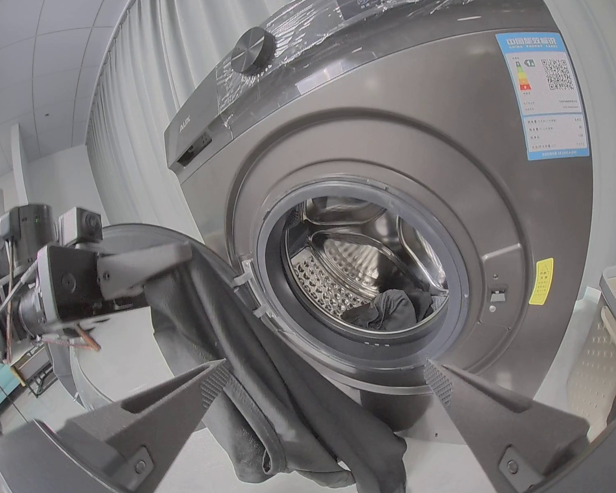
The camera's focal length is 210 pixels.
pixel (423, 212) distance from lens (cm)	19.1
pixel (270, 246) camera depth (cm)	34.9
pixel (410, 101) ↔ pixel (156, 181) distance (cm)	181.8
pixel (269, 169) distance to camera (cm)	27.4
